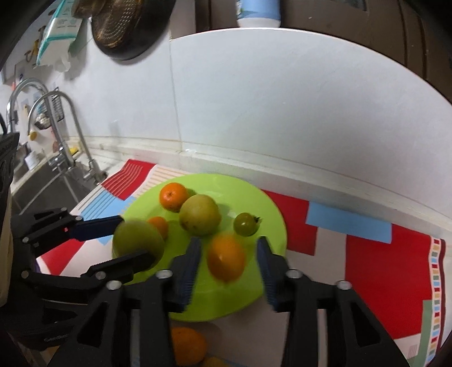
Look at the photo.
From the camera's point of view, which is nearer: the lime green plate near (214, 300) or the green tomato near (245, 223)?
The lime green plate is closest.
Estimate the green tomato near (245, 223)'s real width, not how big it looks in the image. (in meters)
Something like 0.030 m.
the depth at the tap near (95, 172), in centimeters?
It's about 32.4 cm away.
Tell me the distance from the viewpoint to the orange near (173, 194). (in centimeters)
About 22.5 cm.
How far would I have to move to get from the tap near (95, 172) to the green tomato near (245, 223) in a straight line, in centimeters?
Around 37.1 cm, point to point.
